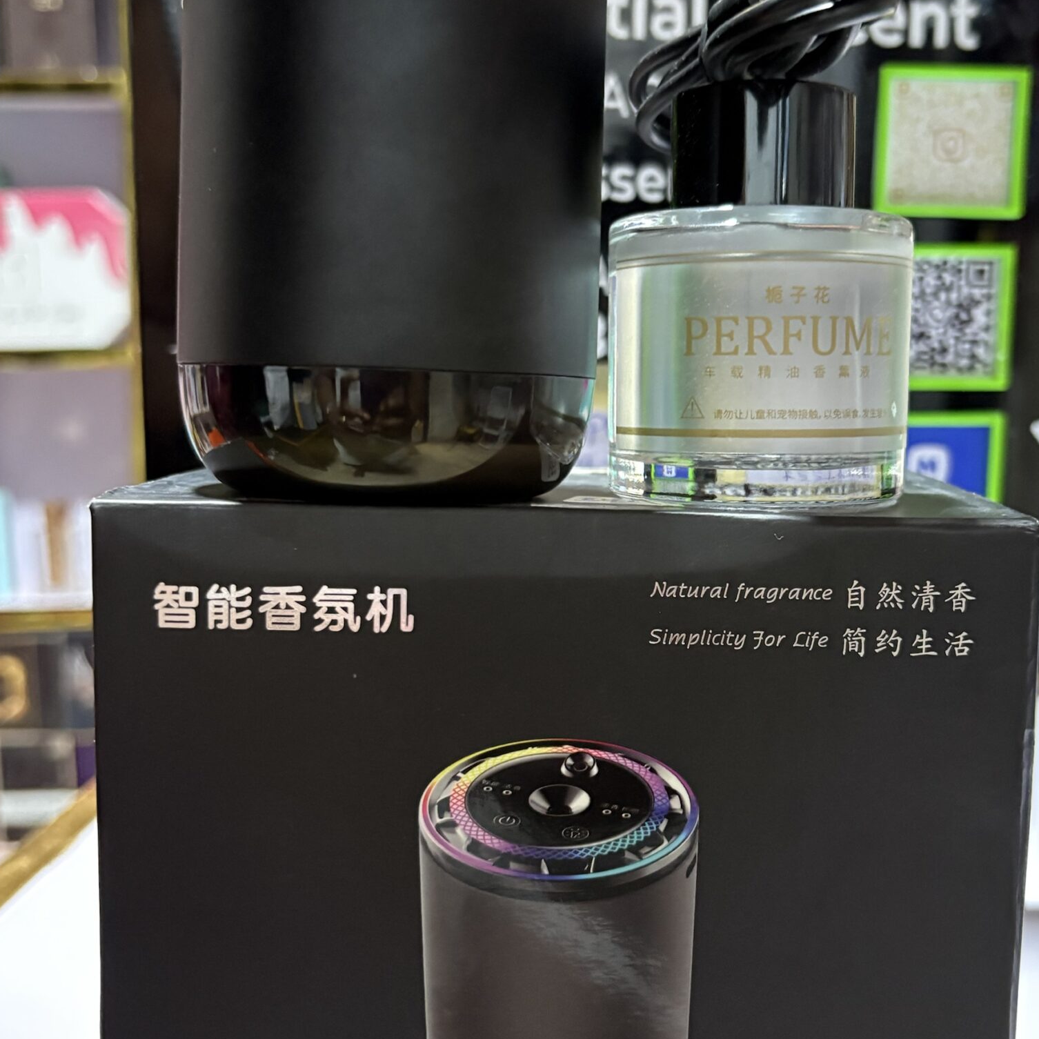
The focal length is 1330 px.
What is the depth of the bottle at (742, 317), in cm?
20.7
